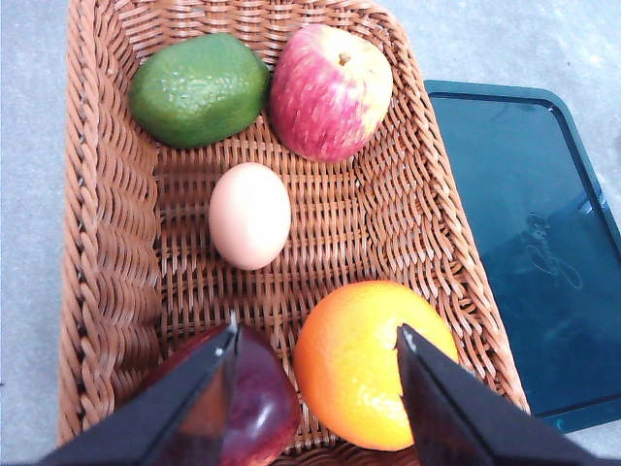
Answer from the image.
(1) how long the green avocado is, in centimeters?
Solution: 8.0 cm
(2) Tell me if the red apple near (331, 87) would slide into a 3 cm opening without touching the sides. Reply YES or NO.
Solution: NO
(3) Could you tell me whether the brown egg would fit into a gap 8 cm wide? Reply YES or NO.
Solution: YES
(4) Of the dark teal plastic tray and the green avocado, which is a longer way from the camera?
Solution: the dark teal plastic tray
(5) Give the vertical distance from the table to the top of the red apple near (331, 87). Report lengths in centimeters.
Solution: 8.1 cm
